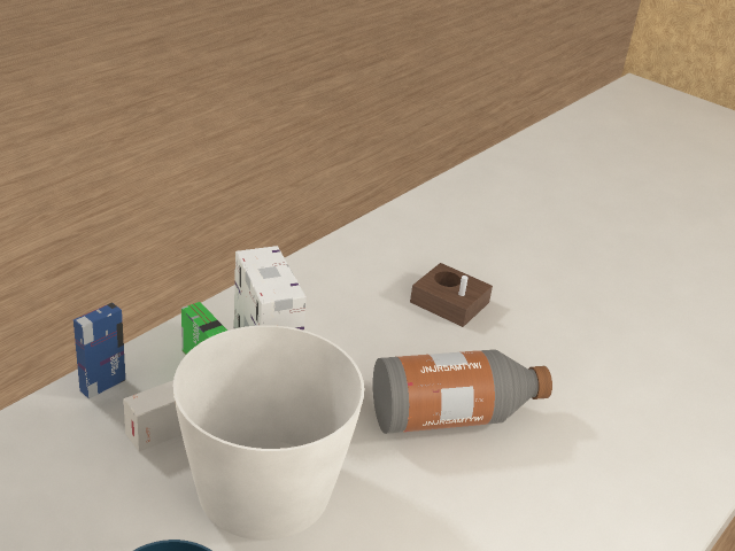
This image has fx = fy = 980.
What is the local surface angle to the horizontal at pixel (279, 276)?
around 0°
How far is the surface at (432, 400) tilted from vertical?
around 30°
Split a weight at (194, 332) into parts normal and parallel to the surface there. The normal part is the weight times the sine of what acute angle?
around 1°
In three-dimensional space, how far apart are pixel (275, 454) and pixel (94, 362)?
around 250 mm
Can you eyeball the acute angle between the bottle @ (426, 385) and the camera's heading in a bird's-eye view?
around 73°
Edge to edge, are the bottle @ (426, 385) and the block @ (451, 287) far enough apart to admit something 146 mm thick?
nope
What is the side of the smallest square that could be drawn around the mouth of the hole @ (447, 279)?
around 29 mm
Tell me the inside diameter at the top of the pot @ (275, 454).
around 140 mm
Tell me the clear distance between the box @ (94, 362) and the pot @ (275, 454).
around 114 mm
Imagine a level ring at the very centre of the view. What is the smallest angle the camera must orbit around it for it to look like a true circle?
around 56°
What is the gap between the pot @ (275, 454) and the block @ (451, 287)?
around 242 mm
